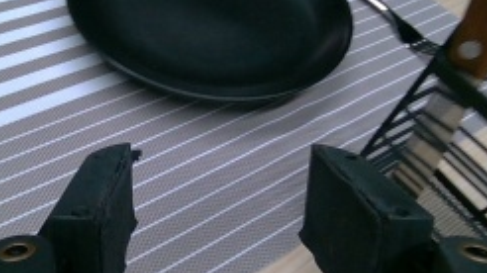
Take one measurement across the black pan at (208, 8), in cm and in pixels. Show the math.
Actual span: about 20.5 cm
Opposite edges: (70, 11), (349, 11)
Span in the image = 349 - 70 = 279 px
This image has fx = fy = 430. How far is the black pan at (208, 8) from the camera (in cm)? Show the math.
Depth = focal length * actual span / span in the image = 430 * 20.5 / 279 = 31.6 cm
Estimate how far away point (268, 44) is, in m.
0.320
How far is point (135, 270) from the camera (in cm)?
22.2
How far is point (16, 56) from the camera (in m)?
0.295
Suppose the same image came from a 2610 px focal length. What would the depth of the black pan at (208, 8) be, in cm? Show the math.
Depth = focal length * actual span / span in the image = 2610 * 20.5 / 279 = 191.8 cm
